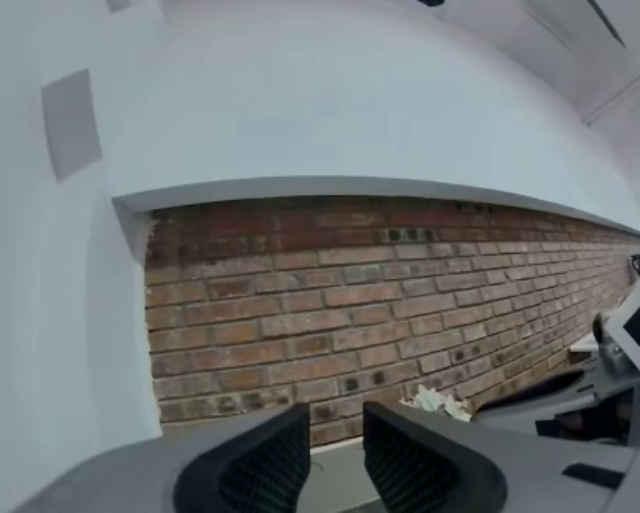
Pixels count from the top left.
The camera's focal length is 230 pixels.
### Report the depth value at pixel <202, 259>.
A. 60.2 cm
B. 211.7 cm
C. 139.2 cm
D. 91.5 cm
A

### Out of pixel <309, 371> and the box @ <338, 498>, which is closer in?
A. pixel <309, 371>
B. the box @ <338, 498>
B

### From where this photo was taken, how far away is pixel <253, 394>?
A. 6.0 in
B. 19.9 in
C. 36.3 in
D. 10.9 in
B

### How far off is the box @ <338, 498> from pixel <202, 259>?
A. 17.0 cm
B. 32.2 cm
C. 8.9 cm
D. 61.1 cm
D

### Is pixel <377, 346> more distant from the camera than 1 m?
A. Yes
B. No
B

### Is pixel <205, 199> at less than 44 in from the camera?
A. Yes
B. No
A

